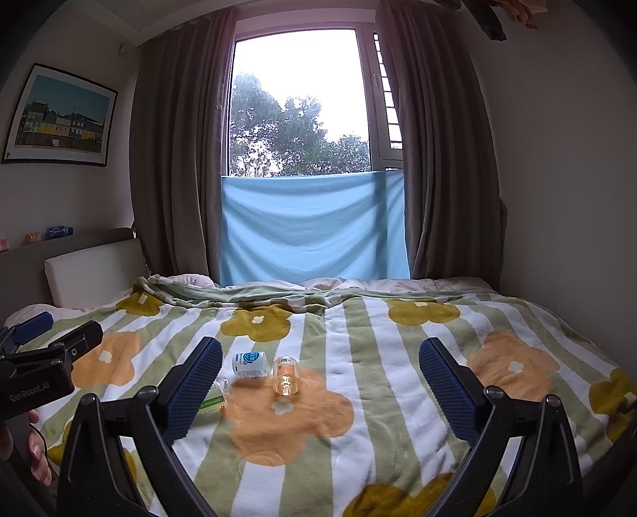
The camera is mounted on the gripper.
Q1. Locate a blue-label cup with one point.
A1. (x=250, y=364)

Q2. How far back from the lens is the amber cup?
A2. 514 millimetres.

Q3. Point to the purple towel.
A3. I don't see a purple towel.

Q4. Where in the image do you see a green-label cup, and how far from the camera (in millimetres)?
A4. (x=215, y=400), 390 millimetres

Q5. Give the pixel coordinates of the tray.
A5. I can't find the tray in this picture.

